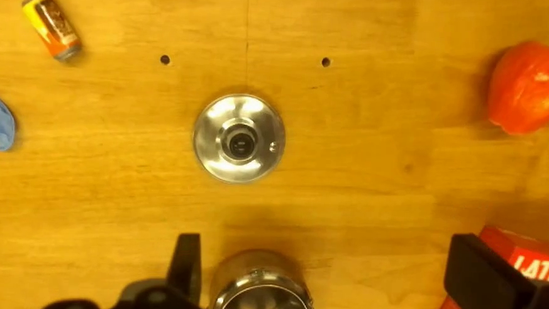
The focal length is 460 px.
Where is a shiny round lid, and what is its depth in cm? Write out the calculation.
Pixel: (238, 134)
Edges: (193, 138), (284, 138)
Size in pixels = 284 - 193 = 91 px
True size ≈ 9.3 cm
Depth = focal length × true size / size in pixels = 460 × 9.3 / 91 = 47.0 cm
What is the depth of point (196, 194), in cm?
50.4
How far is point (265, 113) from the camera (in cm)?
46.3
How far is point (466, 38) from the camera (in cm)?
46.1
